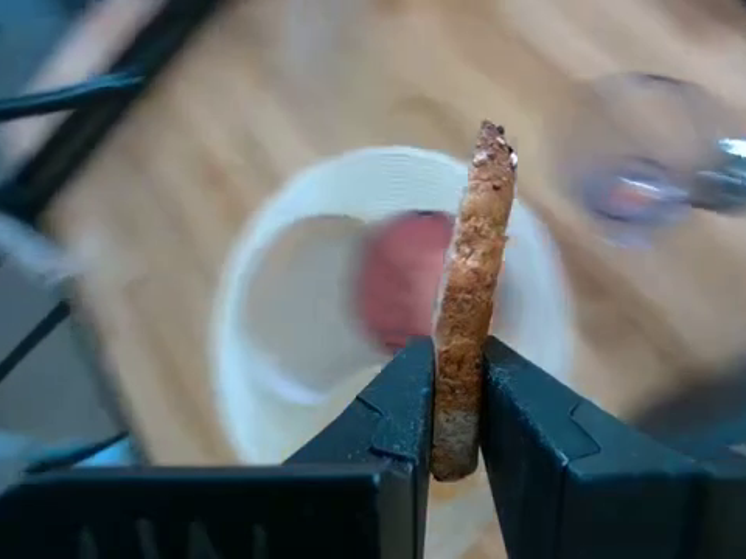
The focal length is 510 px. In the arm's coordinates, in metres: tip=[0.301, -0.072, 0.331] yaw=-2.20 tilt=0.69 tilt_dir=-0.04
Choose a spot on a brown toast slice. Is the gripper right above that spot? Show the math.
Brown toast slice: pixel (468, 264)
Where the gripper would land: (464, 364)
Error right in the picture: about 0.006 m
Error up in the picture: about 0.018 m
Picture right, in the arm's axes = (cos(yaw), sin(yaw)) = (cos(-2.20), sin(-2.20)) = (-0.589, -0.808)
Picture up, in the arm's axes = (-sin(yaw), cos(yaw)) = (0.808, -0.589)
Move = error right * picture right + error up * picture up = 0.006 * (-0.589, -0.808) + 0.018 * (0.808, -0.589) = (0.011, -0.015) m
Goal = tip + move = (0.301, -0.072) + (0.011, -0.015) = (0.312, -0.087) m
Distance to move = sqrt(0.011^2 + (-0.015)^2) = 0.019 m
Lined up (within 0.02 m)? 0.019 < 0.02, so yes
